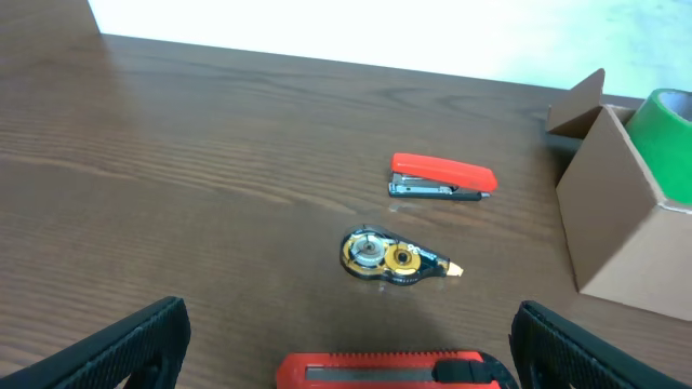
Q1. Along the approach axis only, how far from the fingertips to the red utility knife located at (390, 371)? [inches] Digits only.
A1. 2.9

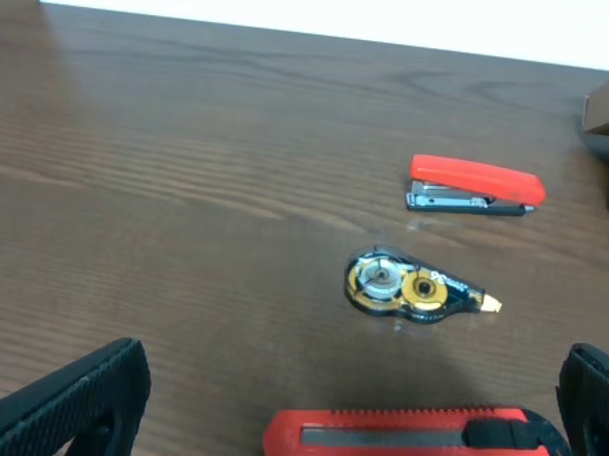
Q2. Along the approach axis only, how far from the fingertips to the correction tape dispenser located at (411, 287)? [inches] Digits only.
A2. 6.1

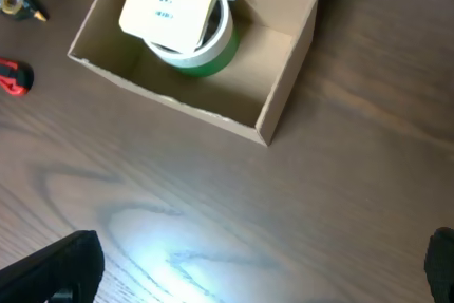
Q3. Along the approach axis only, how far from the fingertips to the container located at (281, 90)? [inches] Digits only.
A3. 8.9

